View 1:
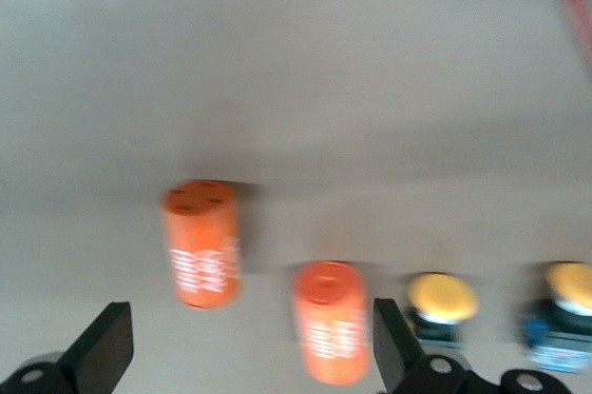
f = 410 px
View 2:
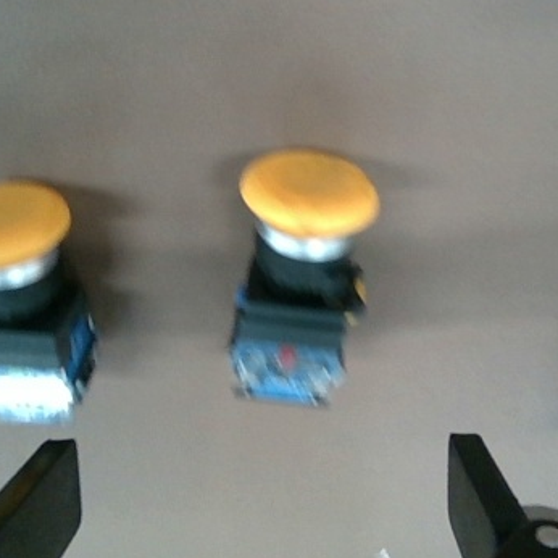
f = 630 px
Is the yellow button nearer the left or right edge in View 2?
left
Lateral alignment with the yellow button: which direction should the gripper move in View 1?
right
